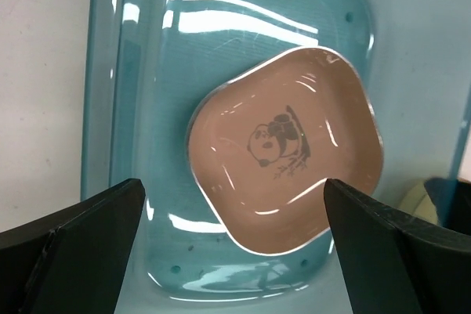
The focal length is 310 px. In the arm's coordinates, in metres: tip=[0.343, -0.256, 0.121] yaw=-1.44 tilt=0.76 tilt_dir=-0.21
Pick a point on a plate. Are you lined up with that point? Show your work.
Plate: pixel (285, 156)
Spot straight below the gripper: (199, 151)
Error right in the picture ≈ 0.074 m
Error up in the picture ≈ -0.009 m
Picture right, in the arm's axes = (cos(yaw), sin(yaw)) = (cos(-1.44), sin(-1.44)) = (0.130, -0.991)
Picture up, in the arm's axes = (-sin(yaw), cos(yaw)) = (0.991, 0.130)
Move = error right * picture right + error up * picture up = 0.074 * (0.130, -0.991) + (-0.009) * (0.991, 0.130) = (0.001, -0.075) m
Goal = tip + move = (0.343, -0.256) + (0.001, -0.075) = (0.344, -0.331) m
Distance to move = sqrt(0.001^2 + (-0.075)^2) = 0.075 m
Lined up (within 0.02 m)? 0.075 >= 0.02, so no
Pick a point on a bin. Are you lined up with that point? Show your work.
Bin: pixel (132, 77)
Spot straight below the gripper: (199, 151)
Error right in the picture ≈ -0.046 m
Error up in the picture ≈ 0.057 m
Picture right, in the arm's axes = (cos(yaw), sin(yaw)) = (cos(-1.44), sin(-1.44)) = (0.130, -0.991)
Picture up, in the arm's axes = (-sin(yaw), cos(yaw)) = (0.991, 0.130)
Move = error right * picture right + error up * picture up = -0.046 * (0.130, -0.991) + 0.057 * (0.991, 0.130) = (0.051, 0.053) m
Goal = tip + move = (0.343, -0.256) + (0.051, 0.053) = (0.394, -0.203) m
Distance to move = sqrt(0.051^2 + 0.053^2) = 0.074 m
Lined up (within 0.02 m)? 0.074 >= 0.02, so no
